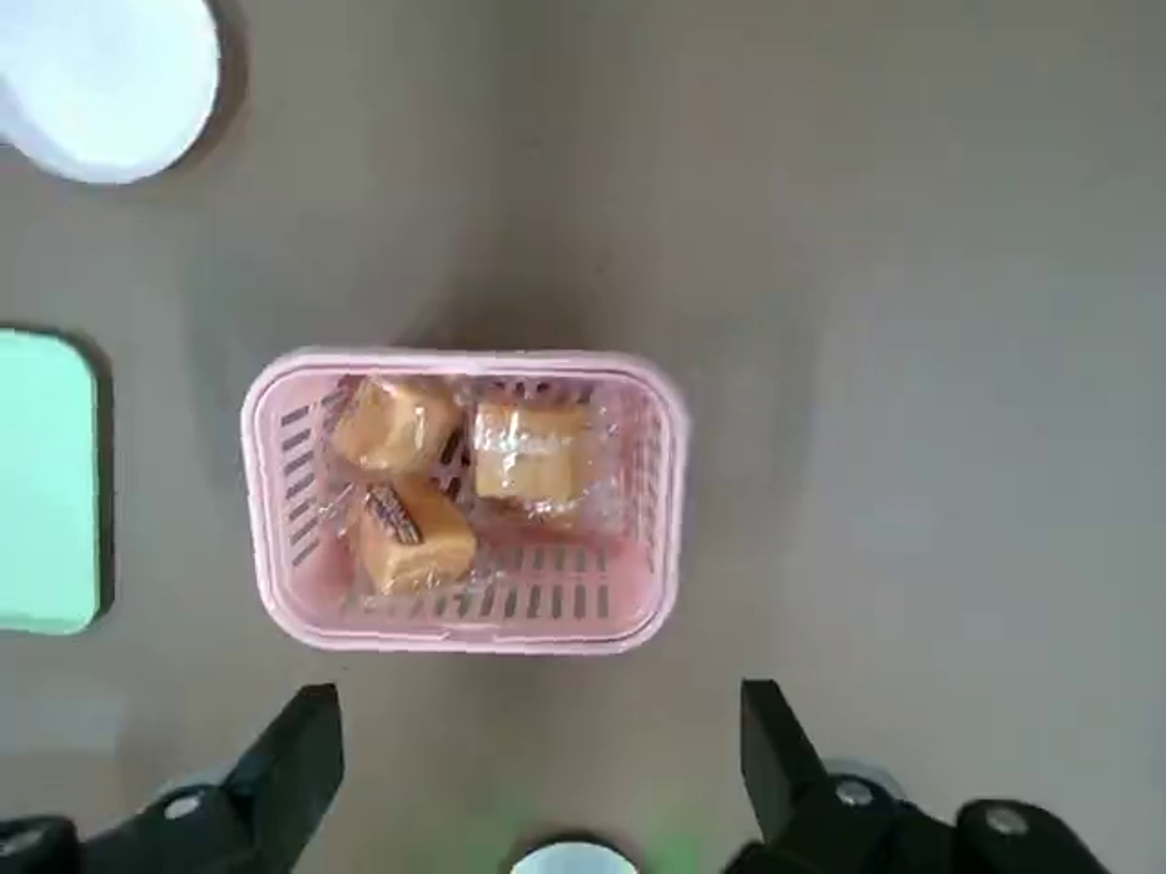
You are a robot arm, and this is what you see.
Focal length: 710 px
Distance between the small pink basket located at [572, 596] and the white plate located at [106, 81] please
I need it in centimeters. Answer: 51.2
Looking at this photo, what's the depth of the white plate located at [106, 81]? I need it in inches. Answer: 20.2
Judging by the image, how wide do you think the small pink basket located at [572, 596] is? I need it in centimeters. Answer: 27.5
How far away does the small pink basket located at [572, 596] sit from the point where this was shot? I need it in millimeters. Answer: 531
